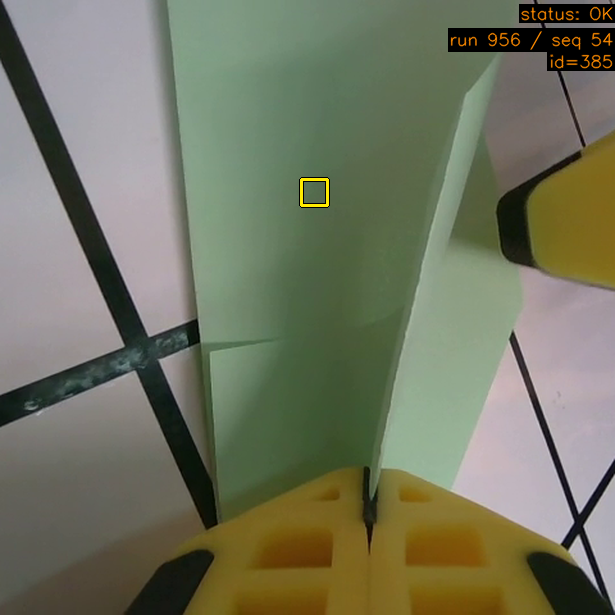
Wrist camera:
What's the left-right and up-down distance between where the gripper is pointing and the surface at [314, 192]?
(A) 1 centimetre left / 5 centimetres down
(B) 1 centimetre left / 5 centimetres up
(B)
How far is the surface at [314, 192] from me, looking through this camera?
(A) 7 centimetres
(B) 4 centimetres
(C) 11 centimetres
(C)
